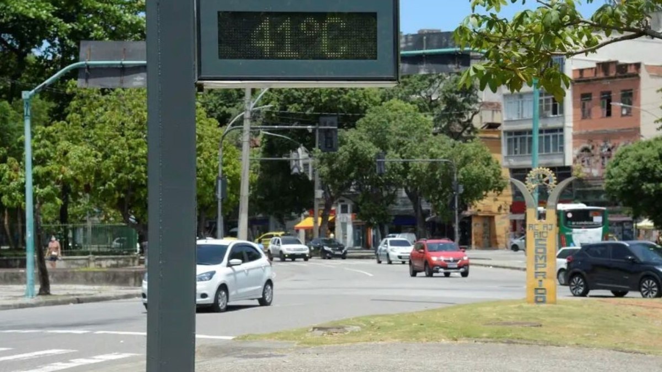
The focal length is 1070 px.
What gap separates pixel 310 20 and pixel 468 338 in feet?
33.5

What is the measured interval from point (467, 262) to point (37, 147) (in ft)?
60.5

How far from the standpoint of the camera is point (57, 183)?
1447 inches

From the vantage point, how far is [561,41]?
945 cm

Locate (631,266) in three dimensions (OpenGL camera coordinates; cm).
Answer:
(822, -221, -2936)

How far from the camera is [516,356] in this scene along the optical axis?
1350 cm

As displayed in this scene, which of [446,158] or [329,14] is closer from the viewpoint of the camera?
[329,14]

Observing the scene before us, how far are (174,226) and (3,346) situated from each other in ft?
40.6

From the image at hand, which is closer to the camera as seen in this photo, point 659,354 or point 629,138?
point 659,354

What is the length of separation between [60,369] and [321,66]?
9250mm

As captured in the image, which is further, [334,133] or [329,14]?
[334,133]

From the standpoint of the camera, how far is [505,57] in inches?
367

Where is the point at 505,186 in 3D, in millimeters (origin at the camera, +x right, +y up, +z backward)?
(12864, -41, -79250)

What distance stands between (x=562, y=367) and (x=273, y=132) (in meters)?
63.5

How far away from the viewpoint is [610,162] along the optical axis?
60.2 m

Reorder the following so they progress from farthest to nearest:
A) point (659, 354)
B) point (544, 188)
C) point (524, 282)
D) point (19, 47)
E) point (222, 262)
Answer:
point (544, 188) → point (19, 47) → point (524, 282) → point (222, 262) → point (659, 354)

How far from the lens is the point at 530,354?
1385 centimetres

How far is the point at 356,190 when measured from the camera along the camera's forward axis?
78.7 meters

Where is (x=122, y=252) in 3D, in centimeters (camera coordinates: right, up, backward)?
(-964, -309, -4962)

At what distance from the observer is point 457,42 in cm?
987

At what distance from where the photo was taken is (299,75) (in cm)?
619

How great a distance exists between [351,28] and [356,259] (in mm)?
70115

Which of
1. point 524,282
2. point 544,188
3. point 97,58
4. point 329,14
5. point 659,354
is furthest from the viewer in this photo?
point 544,188
